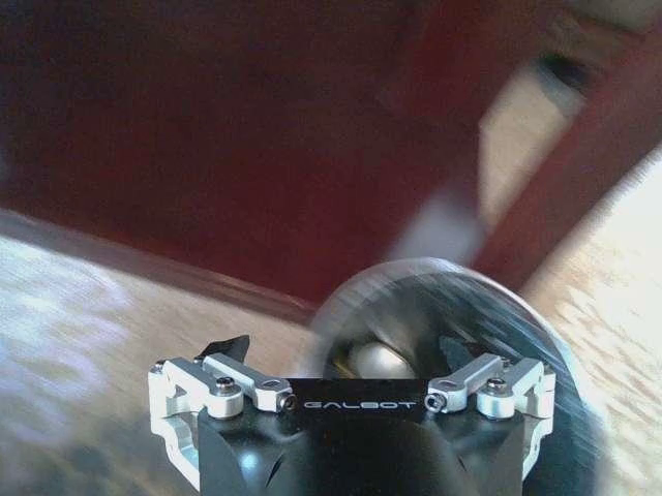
Pixel <392, 301> appears at a camera distance of 356 millimetres.
